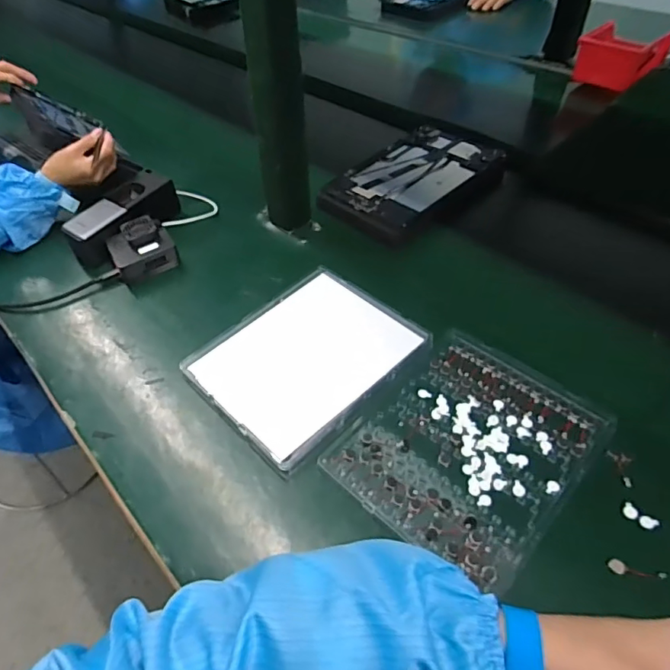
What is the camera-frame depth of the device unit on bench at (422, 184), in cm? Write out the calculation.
Opposite edges: (317, 202), (505, 154)
Real size parallel to the image plane ≈ 28.0 cm
Apparent size = √((505 - 317)² + (202 - 154)²) = 194 px
Focal length ≈ 510 px
Depth = focal length · real size / apparent size = 510 · 28.0 / 194 = 73.6 cm
